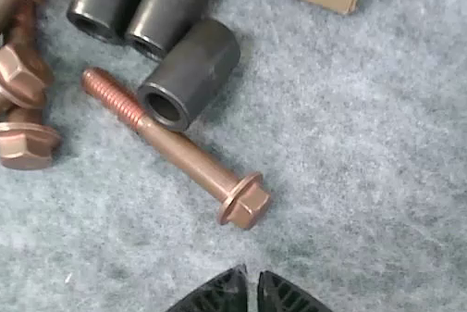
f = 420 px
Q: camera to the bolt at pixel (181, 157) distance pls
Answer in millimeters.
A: 132
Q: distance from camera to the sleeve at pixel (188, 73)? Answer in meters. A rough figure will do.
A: 0.12
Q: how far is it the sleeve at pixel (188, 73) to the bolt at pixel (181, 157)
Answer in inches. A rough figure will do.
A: 1
